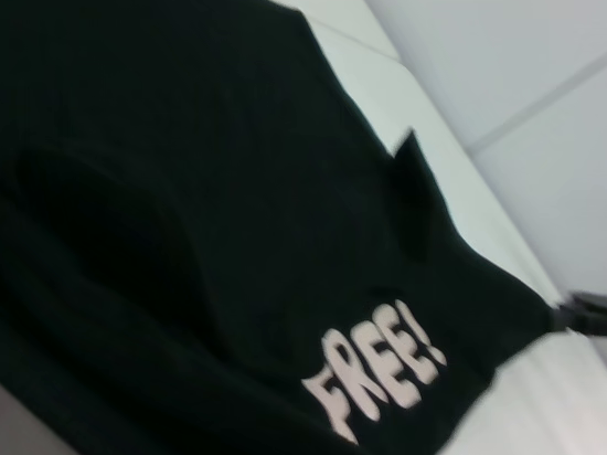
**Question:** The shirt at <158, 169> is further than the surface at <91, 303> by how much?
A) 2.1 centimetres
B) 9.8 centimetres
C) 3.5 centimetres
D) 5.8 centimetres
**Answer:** B

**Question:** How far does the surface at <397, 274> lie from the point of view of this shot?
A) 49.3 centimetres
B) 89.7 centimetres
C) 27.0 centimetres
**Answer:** A

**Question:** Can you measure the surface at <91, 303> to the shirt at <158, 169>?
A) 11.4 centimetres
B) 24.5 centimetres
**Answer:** A

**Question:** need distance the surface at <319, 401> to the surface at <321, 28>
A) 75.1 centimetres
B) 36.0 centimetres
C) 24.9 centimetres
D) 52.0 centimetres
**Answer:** D

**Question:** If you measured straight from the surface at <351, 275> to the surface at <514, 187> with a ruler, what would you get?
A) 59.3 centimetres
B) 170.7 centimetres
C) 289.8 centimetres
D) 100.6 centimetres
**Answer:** A

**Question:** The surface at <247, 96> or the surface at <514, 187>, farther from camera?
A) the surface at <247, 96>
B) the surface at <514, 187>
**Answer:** B

